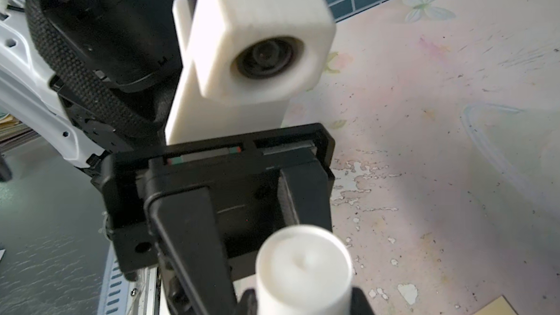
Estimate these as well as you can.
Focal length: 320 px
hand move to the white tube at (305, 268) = 0.1 inches to the right, 1.1 inches up, 0.4 inches back
